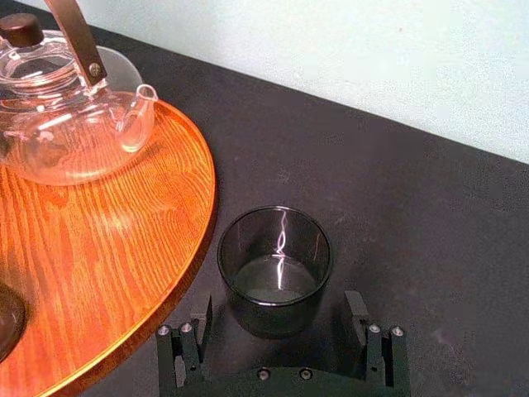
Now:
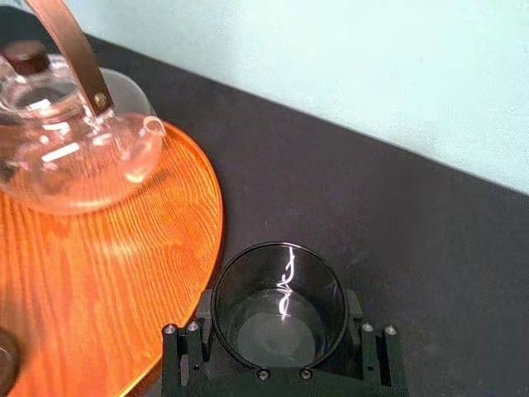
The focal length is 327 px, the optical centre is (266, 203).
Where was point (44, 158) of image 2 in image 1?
[39, 127]
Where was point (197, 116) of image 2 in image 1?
[188, 94]
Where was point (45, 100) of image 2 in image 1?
[40, 72]
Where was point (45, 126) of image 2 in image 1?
[40, 97]
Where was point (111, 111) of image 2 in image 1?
[105, 82]
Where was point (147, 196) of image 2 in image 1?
[141, 167]
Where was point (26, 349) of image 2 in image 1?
[31, 305]
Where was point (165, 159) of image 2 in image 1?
[158, 134]
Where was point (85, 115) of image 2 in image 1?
[80, 85]
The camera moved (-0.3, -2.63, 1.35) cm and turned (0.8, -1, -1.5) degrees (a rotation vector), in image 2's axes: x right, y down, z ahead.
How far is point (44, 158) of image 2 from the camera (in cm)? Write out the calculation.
In image 1: (39, 127)
Lens distortion: small
With the camera's turn undone = (39, 127) rotated by (-0.8, 1, 1.5) degrees = (50, 127)
Parallax in y = 127 - 158 = -31 px
Pixels from centre = 127 - 203 = -76 px
Depth = (focal length * move down - pixels from centre * move ahead) / parallax = (327 * (-2.63) - (-76) * 1.35) / (-31) = (-860.01 - (-102.6)) / (-31) = -757.41 / (-31) = 24.4 cm
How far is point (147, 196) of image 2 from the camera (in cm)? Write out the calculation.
In image 1: (141, 167)
Lens distortion: small
With the camera's turn undone = (141, 167) rotated by (-0.8, 1, 1.5) degrees = (149, 169)
Parallax in y = 169 - 196 = -27 px
Pixels from centre = 169 - 203 = -34 px
Depth = (focal length * move down - pixels from centre * move ahead) / parallax = (327 * (-2.63) - (-34) * 1.35) / (-27) = (-860.01 - (-45.9)) / (-27) = -814.11 / (-27) = 30.2 cm
